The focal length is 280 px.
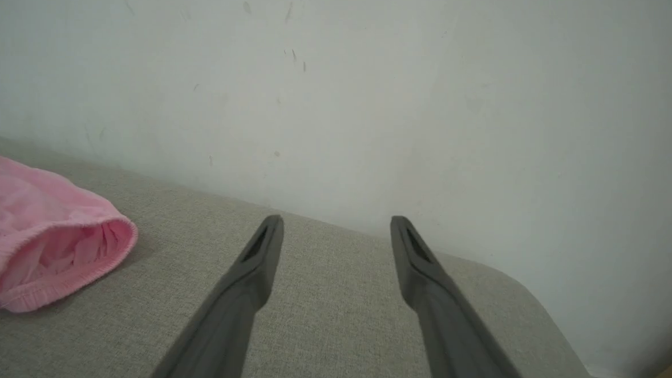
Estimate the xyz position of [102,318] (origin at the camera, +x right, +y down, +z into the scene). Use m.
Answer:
(-0.170, 0.095, 0.199)

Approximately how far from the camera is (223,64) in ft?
1.47

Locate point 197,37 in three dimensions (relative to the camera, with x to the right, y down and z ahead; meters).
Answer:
(-0.218, -0.237, 0.435)

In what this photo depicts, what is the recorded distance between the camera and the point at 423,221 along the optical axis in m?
0.52

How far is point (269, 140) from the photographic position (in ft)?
1.62

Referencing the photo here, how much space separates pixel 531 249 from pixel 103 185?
2.262ft

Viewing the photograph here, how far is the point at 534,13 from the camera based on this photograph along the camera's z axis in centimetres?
35.6

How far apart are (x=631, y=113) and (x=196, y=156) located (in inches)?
28.08

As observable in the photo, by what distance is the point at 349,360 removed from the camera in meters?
0.22

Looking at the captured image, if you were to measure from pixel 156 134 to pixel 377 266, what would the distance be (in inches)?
18.64

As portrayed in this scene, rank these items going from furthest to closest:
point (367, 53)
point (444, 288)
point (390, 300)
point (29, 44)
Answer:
point (29, 44) → point (367, 53) → point (390, 300) → point (444, 288)

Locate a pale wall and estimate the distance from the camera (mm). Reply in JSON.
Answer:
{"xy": [373, 96], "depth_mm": 434}

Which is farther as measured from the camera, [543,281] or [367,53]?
[543,281]

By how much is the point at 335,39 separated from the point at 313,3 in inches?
2.16

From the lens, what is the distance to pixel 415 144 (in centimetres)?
45.8

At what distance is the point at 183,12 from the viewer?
421 millimetres

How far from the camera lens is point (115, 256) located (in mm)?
238
